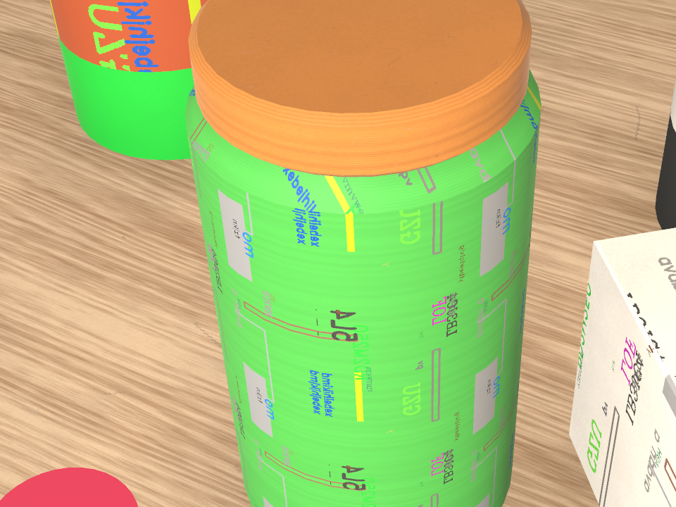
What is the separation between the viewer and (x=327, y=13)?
0.247 meters

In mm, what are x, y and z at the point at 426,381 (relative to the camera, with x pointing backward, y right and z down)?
(-264, 20, 28)

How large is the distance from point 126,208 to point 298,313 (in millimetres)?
201

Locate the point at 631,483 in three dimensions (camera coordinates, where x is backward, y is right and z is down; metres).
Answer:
(-0.299, 0.074, 0.058)

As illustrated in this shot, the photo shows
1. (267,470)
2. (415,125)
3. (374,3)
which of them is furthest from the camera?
(267,470)

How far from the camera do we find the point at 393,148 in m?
0.223

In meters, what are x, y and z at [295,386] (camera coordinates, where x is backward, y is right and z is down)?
(-0.269, -0.010, 0.030)

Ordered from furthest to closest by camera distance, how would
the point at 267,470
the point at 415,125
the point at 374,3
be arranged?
the point at 267,470, the point at 374,3, the point at 415,125

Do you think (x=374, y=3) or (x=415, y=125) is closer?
(x=415, y=125)

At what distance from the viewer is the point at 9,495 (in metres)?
0.230

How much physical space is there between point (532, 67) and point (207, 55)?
0.919 ft

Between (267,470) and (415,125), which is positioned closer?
(415,125)

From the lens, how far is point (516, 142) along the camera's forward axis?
0.792 feet

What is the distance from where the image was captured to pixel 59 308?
0.400m

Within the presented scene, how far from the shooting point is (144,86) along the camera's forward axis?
437mm

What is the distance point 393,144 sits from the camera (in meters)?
0.223

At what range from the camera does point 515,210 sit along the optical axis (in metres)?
0.250

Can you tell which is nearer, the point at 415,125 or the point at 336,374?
the point at 415,125

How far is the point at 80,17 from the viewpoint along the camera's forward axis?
0.426 meters

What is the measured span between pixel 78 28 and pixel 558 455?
0.744 feet

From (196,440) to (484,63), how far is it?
0.559 feet

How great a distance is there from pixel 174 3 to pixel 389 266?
0.681 ft

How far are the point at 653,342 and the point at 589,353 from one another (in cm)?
4.7
